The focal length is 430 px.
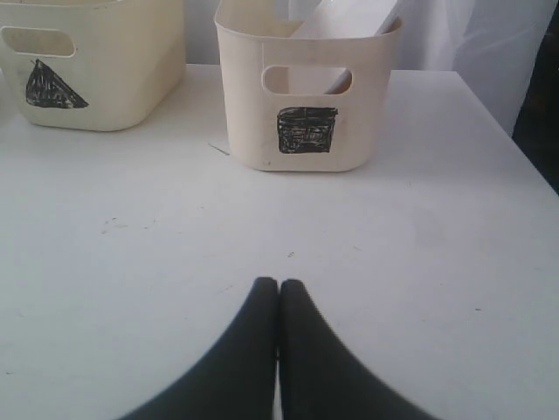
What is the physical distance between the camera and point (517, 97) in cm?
75.4

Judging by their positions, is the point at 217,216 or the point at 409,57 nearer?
the point at 217,216

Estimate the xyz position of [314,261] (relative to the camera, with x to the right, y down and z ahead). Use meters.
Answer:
(0.031, 0.058, 0.364)

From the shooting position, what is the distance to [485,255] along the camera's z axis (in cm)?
36.9

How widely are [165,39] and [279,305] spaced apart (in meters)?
0.54

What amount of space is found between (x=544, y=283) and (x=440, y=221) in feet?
0.32

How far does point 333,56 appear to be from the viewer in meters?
0.37

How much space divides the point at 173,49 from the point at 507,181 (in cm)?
45.5

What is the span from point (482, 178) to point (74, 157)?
1.502 ft

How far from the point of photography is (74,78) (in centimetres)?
47.5

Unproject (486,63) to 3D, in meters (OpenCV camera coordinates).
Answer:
(0.348, -0.215, 0.725)

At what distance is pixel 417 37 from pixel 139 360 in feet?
2.28

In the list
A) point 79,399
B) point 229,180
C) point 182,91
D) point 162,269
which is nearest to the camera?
point 79,399

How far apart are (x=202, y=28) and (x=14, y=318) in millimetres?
569

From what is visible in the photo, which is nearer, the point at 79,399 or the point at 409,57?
the point at 79,399

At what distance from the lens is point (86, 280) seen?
0.35m

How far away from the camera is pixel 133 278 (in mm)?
350

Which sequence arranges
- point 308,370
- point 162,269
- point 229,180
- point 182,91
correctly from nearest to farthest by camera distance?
point 308,370 → point 162,269 → point 229,180 → point 182,91

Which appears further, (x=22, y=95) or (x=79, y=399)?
(x=22, y=95)

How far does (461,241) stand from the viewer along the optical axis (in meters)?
0.38

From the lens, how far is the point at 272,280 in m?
0.32

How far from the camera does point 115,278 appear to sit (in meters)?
0.35

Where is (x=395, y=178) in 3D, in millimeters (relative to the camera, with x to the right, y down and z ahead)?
(126, -16, 466)
